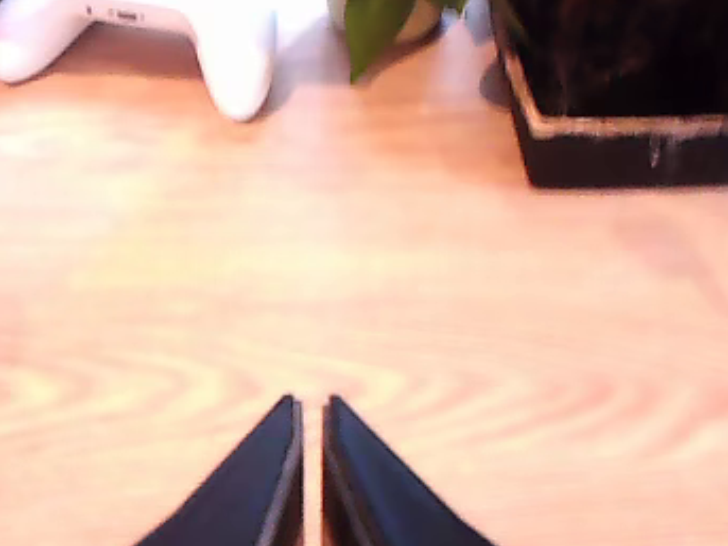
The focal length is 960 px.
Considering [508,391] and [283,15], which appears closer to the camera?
[508,391]

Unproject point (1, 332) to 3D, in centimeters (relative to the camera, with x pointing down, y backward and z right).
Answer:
(2.4, -38.8, -14.8)

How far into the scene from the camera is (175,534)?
92 millimetres

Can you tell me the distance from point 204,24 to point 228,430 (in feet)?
0.678

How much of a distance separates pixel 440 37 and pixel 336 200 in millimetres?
135

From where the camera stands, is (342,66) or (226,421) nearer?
(226,421)

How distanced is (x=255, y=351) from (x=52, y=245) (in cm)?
11.2

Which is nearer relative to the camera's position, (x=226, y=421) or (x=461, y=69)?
(x=226, y=421)

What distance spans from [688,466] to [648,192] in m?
0.135

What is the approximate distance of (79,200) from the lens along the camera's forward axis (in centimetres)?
43.8

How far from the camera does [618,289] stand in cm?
39.9

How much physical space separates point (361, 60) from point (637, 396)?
217 millimetres

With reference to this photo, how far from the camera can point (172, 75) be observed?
498mm

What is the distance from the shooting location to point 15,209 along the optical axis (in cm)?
43.4

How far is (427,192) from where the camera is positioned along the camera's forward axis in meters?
0.437

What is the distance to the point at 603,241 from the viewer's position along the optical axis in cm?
41.6

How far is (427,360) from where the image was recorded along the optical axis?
1.237ft

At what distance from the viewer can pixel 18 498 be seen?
340mm

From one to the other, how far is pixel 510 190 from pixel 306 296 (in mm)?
108

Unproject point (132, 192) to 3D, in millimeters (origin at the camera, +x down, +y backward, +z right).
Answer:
(-37, -440, -107)

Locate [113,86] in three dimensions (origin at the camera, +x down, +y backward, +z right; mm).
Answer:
(-98, -494, -131)
